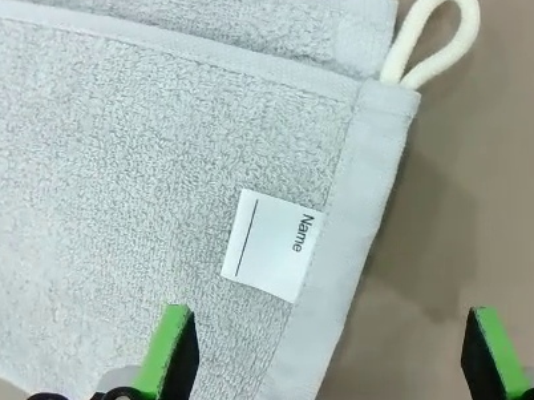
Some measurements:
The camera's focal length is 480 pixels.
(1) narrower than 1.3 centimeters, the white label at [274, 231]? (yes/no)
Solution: no
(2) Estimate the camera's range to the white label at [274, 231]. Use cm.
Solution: 15.3 centimeters
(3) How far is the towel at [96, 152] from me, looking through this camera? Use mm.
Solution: 153 millimeters
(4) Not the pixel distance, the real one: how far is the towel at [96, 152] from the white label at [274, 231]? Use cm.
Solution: 6.9 centimeters
